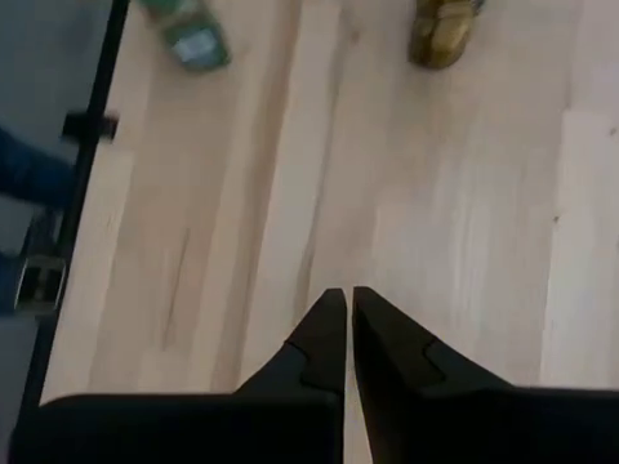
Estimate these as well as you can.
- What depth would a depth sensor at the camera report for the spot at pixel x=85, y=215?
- Estimated at 399 millimeters.
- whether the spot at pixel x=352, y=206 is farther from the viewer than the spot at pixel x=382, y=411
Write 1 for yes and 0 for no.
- 1
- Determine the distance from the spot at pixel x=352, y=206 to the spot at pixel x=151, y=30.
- approx 274 millimeters
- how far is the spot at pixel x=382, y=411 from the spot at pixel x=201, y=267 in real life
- roughly 318 millimeters
